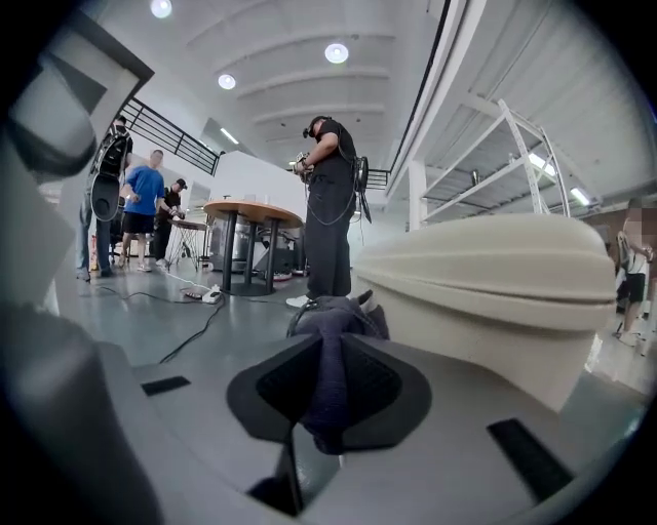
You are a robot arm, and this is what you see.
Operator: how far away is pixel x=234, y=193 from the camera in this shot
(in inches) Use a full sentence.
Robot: Measured from the camera, pixel x=234, y=193 is 149.7 in away.
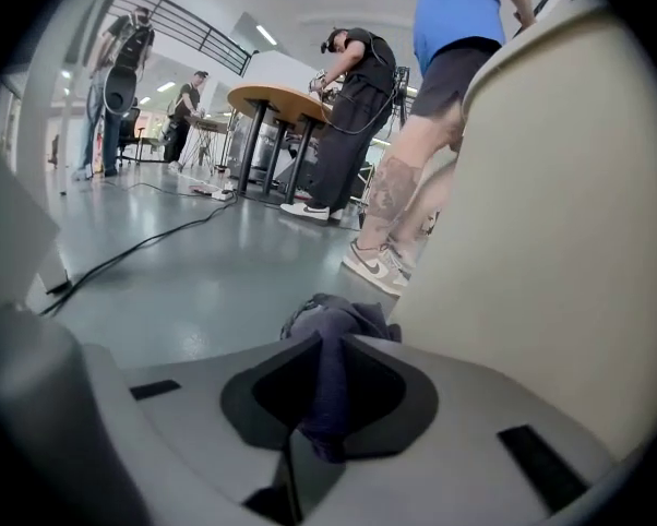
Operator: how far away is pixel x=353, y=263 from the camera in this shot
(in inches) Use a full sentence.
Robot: Measured from the camera, pixel x=353, y=263 is 21.4 in away.
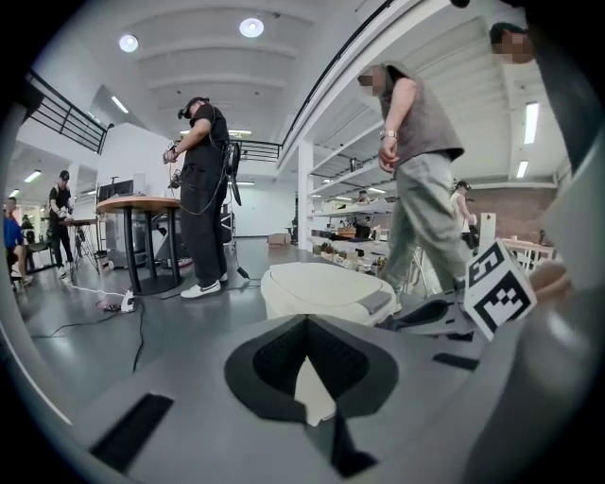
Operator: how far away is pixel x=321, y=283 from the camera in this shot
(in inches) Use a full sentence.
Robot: Measured from the camera, pixel x=321, y=283 is 11.0 in away.
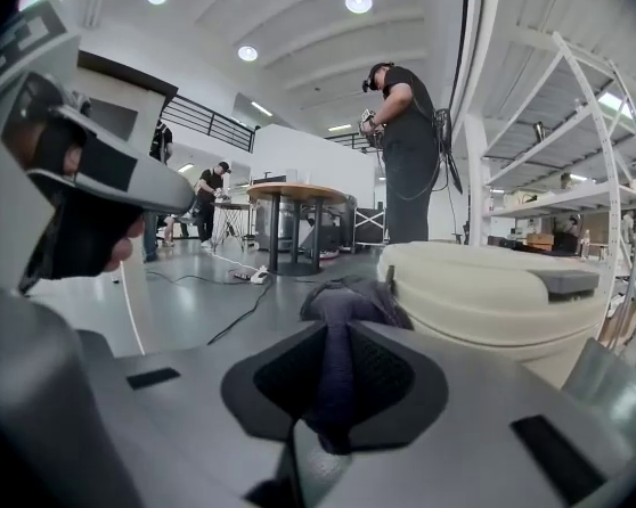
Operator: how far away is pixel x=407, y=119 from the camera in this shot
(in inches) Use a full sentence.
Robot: Measured from the camera, pixel x=407, y=119 is 27.8 in away.
